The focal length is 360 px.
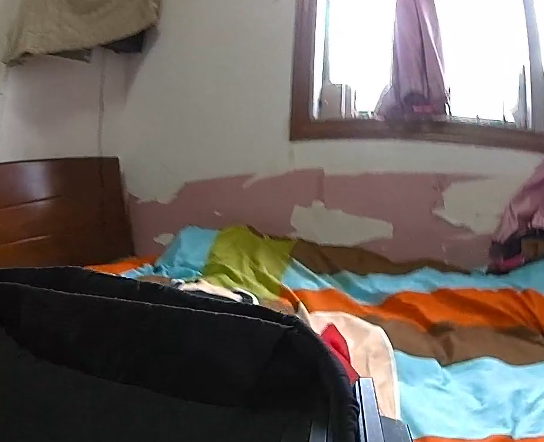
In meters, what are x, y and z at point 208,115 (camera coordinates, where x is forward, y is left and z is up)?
(1.463, 0.274, 0.448)

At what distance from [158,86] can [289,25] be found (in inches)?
25.68

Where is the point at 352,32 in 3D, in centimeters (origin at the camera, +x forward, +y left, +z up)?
(122.8, -26.2, 73.5)

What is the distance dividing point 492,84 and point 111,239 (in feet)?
5.401

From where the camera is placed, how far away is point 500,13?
98.1cm

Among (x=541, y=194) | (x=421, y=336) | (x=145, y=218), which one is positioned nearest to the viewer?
(x=421, y=336)

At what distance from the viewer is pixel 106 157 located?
4.978 ft

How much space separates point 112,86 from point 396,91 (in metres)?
1.282

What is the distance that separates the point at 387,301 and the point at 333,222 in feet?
1.623

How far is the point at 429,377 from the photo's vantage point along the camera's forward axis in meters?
0.521

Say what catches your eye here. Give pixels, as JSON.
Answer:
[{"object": "black garment", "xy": [123, 388]}]

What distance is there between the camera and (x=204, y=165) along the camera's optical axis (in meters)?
1.488

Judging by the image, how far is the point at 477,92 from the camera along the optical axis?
107.0cm

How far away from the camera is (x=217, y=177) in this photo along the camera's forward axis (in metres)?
1.465

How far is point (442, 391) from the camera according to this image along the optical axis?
0.477 m

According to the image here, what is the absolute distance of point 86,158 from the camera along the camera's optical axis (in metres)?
1.417

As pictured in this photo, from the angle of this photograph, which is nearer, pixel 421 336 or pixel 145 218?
pixel 421 336

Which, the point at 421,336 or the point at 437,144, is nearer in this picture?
the point at 421,336
